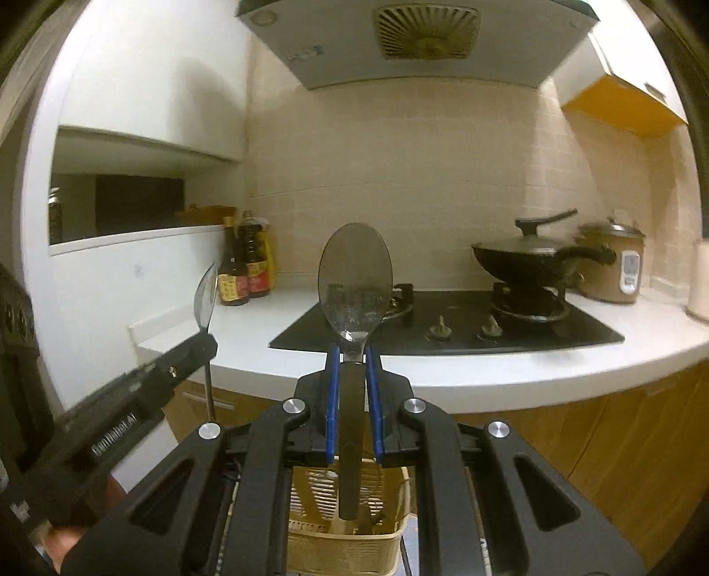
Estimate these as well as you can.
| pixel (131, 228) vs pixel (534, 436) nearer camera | pixel (534, 436) |
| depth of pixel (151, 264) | 54.5 cm |
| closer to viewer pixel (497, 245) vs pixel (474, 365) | pixel (474, 365) |
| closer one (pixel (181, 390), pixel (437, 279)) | pixel (181, 390) |
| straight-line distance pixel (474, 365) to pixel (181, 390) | 57.7 cm |
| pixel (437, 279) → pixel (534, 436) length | 61.7 cm |
